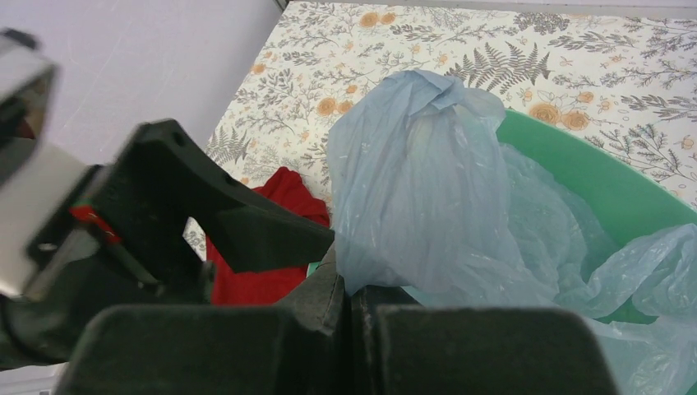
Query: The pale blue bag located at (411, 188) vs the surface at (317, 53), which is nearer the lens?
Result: the pale blue bag located at (411, 188)
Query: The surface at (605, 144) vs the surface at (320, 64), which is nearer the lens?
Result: the surface at (605, 144)
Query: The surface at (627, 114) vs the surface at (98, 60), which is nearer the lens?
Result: the surface at (627, 114)
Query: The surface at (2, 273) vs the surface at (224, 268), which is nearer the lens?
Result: the surface at (2, 273)
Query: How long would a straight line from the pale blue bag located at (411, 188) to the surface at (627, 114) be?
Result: 0.502m
